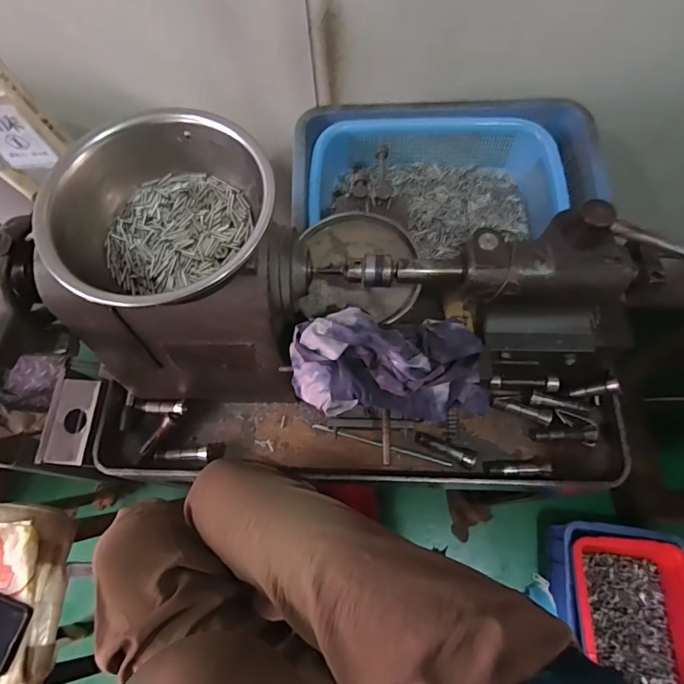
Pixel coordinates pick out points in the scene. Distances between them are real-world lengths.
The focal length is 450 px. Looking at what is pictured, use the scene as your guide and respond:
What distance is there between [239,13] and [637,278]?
25.41 inches

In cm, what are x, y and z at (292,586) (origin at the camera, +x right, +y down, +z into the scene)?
(-4.7, 23.2, 43.1)

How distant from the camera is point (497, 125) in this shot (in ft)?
2.163

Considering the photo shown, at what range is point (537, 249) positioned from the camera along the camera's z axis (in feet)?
1.379

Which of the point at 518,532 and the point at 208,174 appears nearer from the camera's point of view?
the point at 208,174

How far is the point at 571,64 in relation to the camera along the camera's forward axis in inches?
28.09

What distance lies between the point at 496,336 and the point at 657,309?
84.5cm

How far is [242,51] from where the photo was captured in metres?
0.721

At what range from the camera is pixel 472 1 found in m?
0.667

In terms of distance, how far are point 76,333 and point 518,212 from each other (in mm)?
613

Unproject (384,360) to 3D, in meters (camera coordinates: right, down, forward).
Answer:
(0.038, 0.017, 0.406)

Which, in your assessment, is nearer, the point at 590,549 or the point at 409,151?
the point at 409,151

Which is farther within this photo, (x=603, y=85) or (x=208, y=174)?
(x=603, y=85)

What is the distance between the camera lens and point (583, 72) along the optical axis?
719 millimetres

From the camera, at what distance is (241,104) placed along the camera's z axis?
2.674ft

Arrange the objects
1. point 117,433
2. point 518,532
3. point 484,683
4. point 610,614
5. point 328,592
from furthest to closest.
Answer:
1. point 518,532
2. point 610,614
3. point 117,433
4. point 328,592
5. point 484,683

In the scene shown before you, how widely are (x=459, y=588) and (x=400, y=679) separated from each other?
89 mm

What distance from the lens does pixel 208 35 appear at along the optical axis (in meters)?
0.697

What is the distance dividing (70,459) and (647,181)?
1.089 m

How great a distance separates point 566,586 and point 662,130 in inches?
37.68

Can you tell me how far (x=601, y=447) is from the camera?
0.597 m

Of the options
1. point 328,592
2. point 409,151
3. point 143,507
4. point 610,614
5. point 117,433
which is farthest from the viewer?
point 610,614

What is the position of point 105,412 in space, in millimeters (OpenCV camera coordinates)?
(-322, 96, 617)
